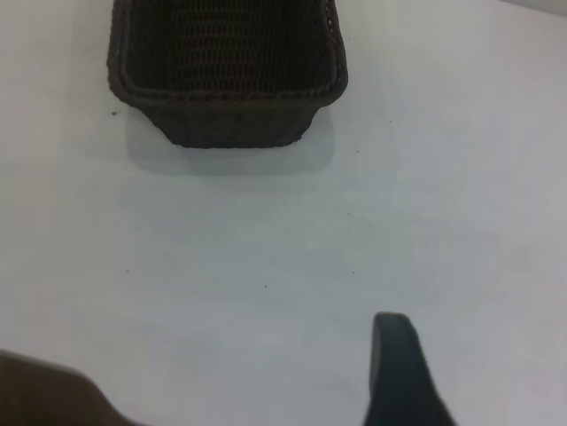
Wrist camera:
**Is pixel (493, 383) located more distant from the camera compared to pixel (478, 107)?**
No.

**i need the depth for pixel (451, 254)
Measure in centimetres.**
About 49.6 centimeters.

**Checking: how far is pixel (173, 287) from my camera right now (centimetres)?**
About 45.1 centimeters.

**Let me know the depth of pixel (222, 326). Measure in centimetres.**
About 43.9 centimeters.

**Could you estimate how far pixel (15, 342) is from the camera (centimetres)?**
About 41.7 centimeters.

